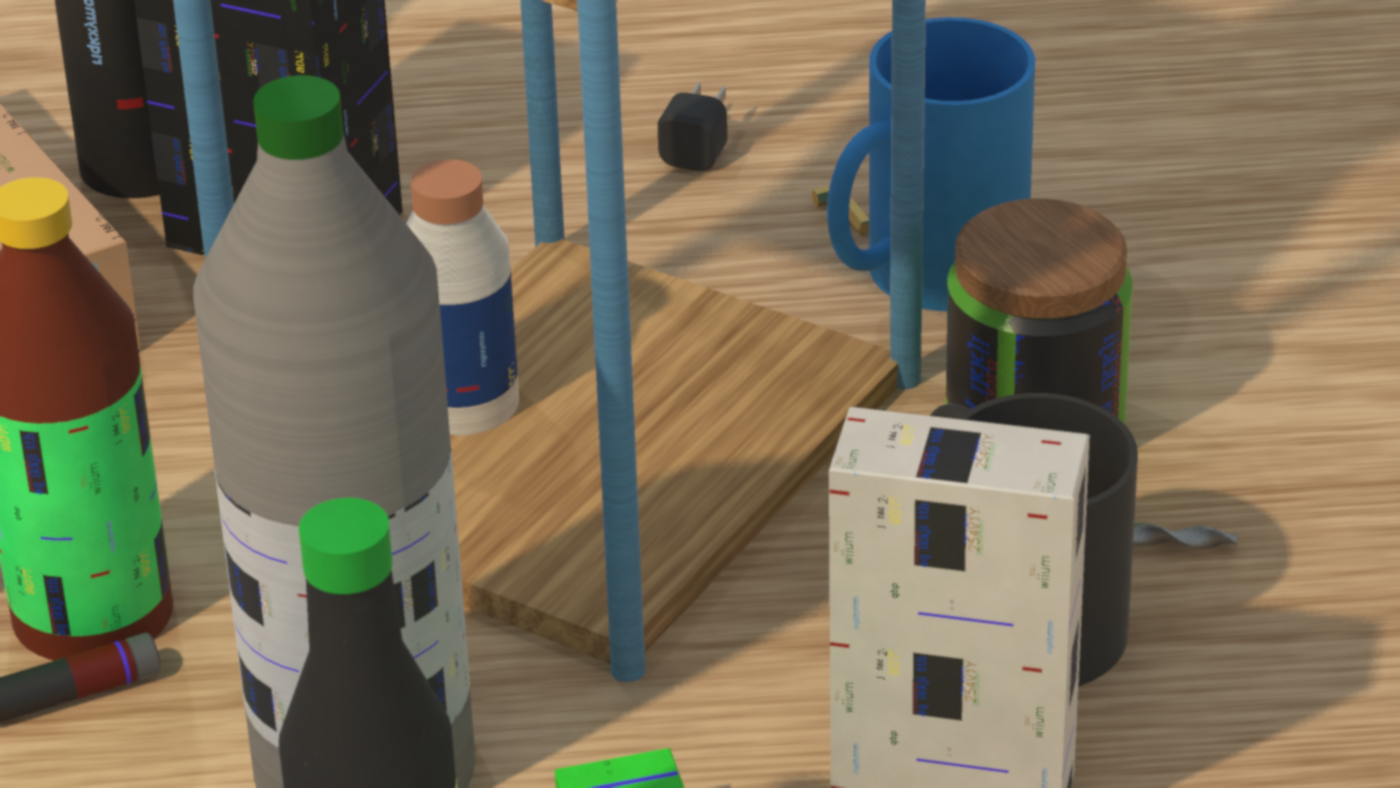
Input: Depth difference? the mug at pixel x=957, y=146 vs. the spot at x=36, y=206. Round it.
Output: Roughly 0.2 m.
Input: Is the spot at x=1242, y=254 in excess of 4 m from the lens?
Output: Nope.
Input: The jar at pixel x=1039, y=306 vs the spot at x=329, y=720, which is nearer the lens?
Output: The spot at x=329, y=720.
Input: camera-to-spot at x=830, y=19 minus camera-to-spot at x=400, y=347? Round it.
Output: Roughly 0.6 m.
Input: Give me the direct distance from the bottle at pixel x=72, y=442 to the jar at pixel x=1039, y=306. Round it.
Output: Roughly 0.4 m.
